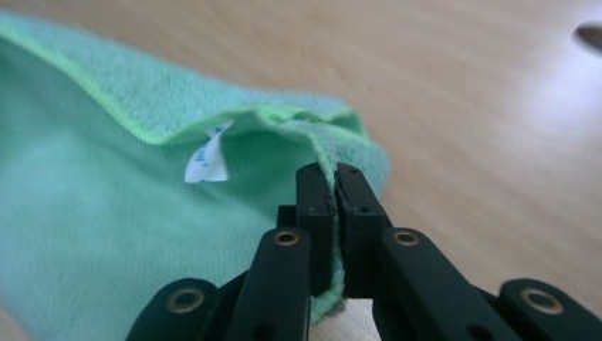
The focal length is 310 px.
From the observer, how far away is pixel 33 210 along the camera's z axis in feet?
0.542

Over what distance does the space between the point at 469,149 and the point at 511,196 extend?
3.7 centimetres

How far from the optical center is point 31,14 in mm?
277

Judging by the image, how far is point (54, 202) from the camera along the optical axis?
0.554ft

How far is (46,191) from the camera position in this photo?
0.563ft

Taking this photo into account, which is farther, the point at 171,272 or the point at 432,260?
the point at 171,272

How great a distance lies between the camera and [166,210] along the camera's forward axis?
0.170 meters

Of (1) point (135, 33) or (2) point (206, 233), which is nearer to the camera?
(2) point (206, 233)

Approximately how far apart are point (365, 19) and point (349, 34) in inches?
1.13

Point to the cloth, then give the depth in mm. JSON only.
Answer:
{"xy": [107, 213], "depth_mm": 168}

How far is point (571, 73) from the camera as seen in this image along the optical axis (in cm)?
23.6

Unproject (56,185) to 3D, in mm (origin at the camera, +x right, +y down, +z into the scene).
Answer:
(-138, 9, 173)

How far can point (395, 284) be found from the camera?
61 millimetres

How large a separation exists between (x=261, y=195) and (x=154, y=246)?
0.202ft

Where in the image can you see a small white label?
[208, 161]

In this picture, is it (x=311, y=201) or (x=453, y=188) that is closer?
(x=311, y=201)

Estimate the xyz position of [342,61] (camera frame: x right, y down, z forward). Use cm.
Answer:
(3.3, -8.5, 24.1)

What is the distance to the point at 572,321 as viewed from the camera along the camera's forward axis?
50mm
